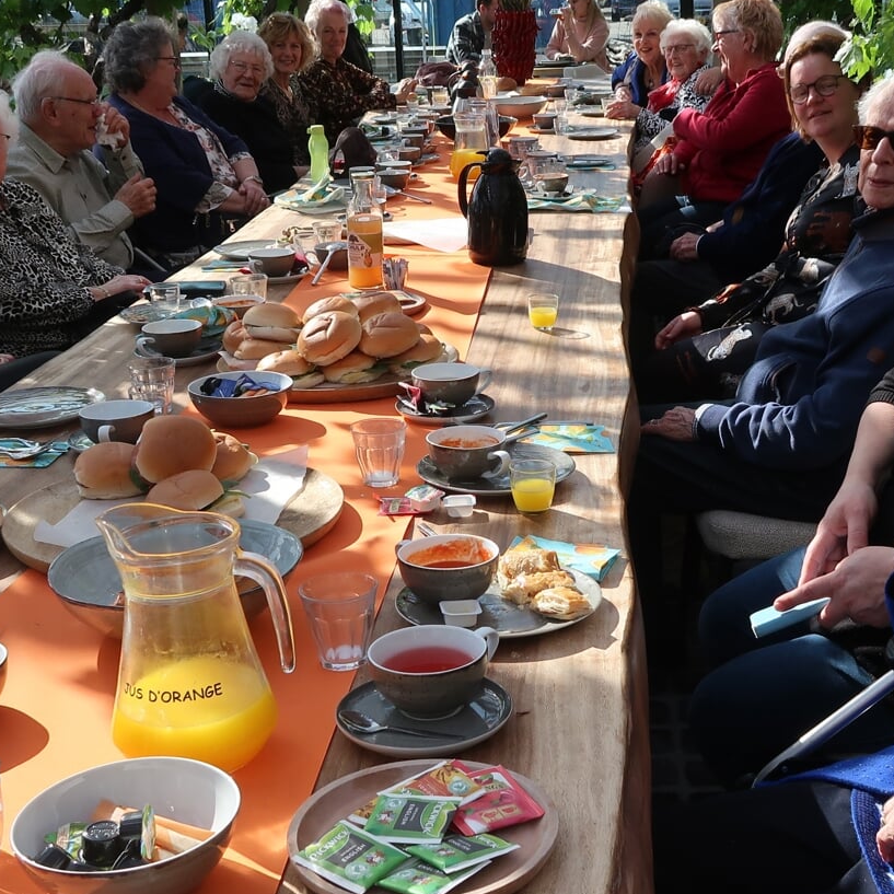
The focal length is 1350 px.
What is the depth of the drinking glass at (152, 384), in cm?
225.0
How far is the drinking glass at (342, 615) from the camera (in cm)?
147.6
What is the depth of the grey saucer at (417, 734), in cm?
133.5
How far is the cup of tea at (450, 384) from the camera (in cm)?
228.3
